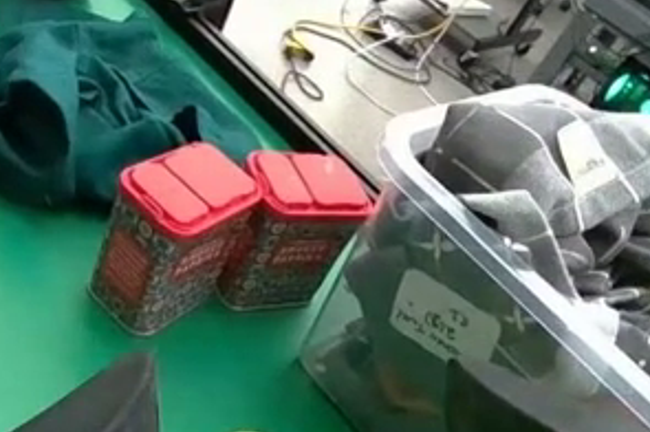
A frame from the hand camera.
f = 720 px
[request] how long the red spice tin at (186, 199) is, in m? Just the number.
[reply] 0.101
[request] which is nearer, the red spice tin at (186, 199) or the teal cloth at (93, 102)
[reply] red spice tin
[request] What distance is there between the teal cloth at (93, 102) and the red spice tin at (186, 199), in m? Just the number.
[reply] 0.144
